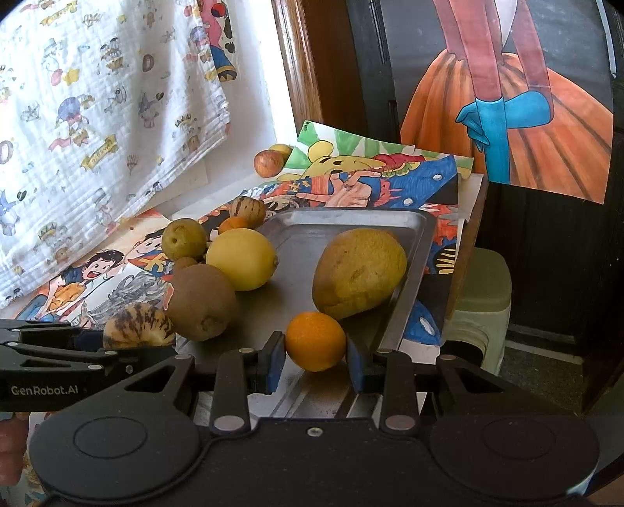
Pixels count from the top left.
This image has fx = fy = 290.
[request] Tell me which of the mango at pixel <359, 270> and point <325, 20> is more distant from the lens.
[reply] Looks like point <325, 20>.
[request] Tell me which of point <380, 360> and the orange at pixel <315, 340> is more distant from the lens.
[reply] Looks like the orange at pixel <315, 340>.
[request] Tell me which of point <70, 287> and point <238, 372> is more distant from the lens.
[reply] Looks like point <70, 287>.
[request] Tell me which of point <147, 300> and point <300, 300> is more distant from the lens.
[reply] Looks like point <147, 300>.
